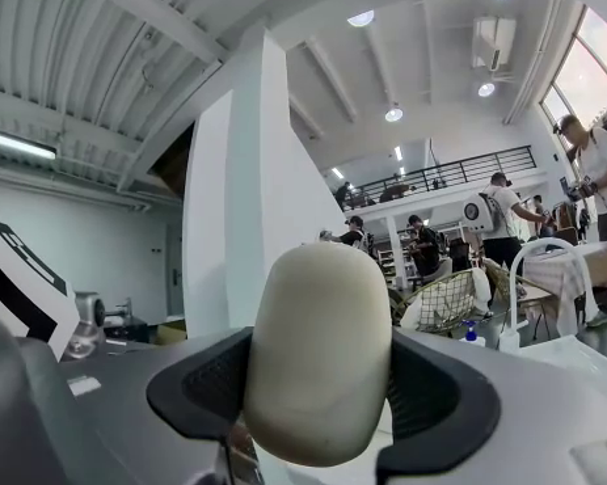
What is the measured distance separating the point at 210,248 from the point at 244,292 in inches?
40.44

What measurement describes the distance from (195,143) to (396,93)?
6.489 metres

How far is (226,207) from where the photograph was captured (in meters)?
0.825

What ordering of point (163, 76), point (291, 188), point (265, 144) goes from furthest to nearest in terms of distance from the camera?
point (163, 76), point (291, 188), point (265, 144)

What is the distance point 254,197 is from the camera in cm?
74.1

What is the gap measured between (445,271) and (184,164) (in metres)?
3.484

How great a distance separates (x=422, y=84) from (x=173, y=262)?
844.9 centimetres

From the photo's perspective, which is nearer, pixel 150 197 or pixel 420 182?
pixel 150 197

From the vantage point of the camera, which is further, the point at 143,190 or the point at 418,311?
the point at 143,190

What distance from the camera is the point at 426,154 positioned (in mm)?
5534

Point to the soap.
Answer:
[317,348]

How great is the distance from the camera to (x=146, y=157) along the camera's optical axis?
2139 millimetres

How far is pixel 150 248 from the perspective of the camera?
11.901 feet

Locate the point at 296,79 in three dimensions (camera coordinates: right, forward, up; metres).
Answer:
(-0.260, 4.987, 4.978)

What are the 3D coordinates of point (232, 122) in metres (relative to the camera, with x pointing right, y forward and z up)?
(-0.369, 0.890, 0.608)

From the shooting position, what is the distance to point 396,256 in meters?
5.892

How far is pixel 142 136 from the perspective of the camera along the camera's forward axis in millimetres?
1981

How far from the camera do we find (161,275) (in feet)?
12.295
